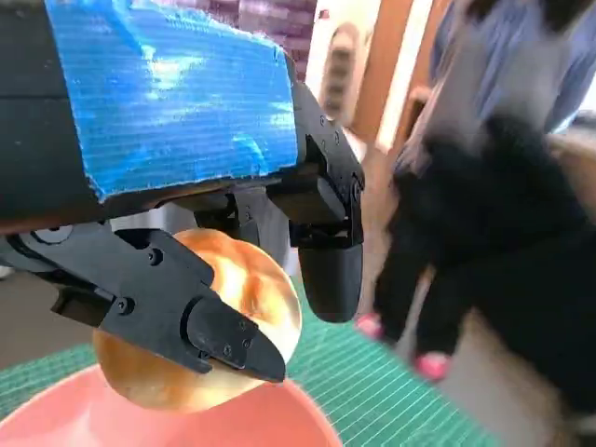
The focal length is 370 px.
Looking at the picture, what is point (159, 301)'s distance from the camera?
8.9 centimetres

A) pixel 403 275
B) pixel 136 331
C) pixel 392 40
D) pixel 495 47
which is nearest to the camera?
pixel 136 331

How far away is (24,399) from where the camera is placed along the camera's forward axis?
1.002ft

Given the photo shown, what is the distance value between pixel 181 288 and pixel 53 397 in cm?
17.9

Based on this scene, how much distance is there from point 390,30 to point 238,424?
393.6 centimetres

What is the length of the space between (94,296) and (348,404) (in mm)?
324

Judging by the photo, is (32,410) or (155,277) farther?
(32,410)

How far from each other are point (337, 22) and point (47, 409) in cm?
447.1

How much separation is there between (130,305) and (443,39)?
114.7cm

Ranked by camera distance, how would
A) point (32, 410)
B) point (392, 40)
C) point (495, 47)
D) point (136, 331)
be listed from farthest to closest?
point (392, 40) > point (495, 47) > point (32, 410) > point (136, 331)

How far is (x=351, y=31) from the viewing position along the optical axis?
3952 millimetres

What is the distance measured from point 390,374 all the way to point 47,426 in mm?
309

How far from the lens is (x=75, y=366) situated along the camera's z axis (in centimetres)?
34.3

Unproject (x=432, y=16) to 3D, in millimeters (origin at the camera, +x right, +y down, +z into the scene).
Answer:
(1114, -1720, 2967)

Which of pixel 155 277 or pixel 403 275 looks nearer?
pixel 155 277

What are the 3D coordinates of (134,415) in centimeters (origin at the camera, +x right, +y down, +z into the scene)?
(-11.0, 12.9, 24.6)

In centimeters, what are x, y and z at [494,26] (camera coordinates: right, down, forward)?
(45.6, -45.9, 83.1)

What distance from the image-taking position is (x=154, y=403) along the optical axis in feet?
0.359

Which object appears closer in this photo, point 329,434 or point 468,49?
point 329,434

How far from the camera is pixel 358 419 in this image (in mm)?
335

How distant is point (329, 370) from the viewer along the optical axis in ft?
1.258

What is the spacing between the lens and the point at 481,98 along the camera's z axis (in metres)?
0.889

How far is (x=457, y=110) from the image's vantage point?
93.3 centimetres
